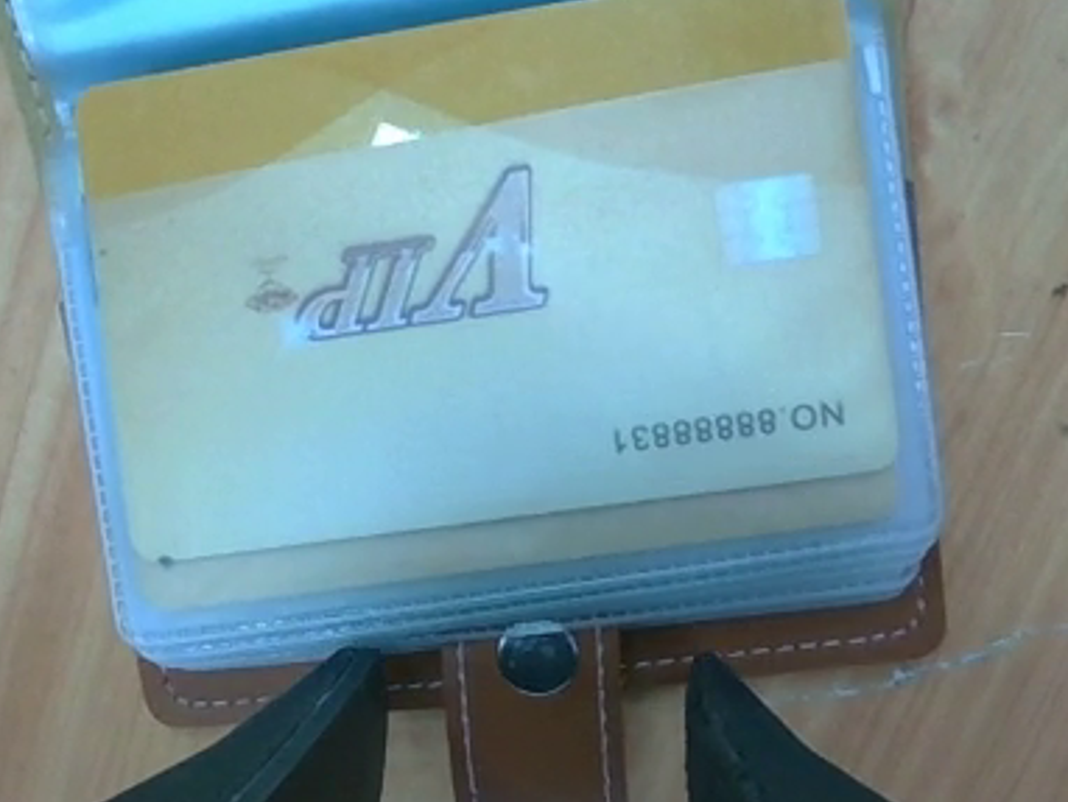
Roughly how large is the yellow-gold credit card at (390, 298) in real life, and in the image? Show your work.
Real size ≈ 8.5 cm
Edge pixels: (105, 334), (873, 238)
Apparent size = √((873 − 105)² + (334 − 238)²) = 774 px
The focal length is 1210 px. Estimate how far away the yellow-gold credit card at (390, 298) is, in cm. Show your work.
Distance = focal length × real size ÷ apparent size = 1210 × 8.5 ÷ 774 = 13.3 cm
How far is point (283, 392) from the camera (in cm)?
13.3
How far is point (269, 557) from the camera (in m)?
0.135
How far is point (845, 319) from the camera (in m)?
0.127
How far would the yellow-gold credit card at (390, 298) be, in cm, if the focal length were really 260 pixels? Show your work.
Distance = focal length × real size ÷ apparent size = 260 × 8.5 ÷ 774 = 2.9 cm
